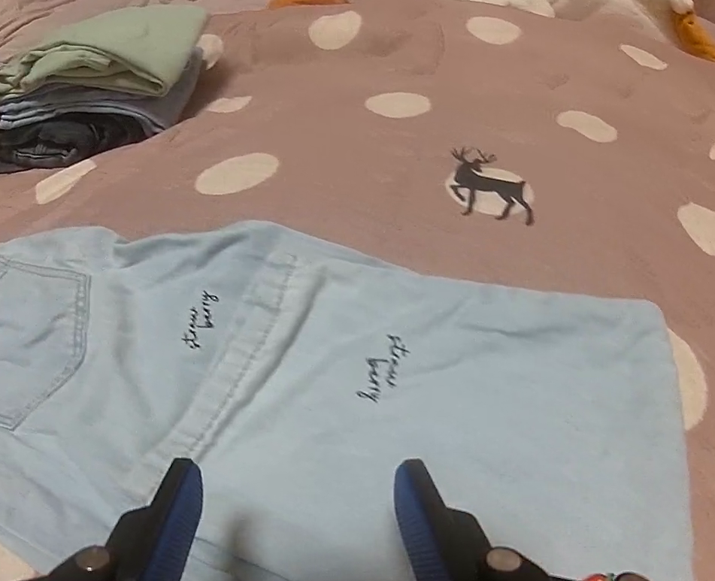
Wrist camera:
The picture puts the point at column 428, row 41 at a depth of 498 millimetres.
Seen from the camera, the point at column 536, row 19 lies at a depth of 502 millimetres.
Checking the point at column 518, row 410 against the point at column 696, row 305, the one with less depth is the point at column 518, row 410.
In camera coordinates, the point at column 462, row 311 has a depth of 218 millimetres.
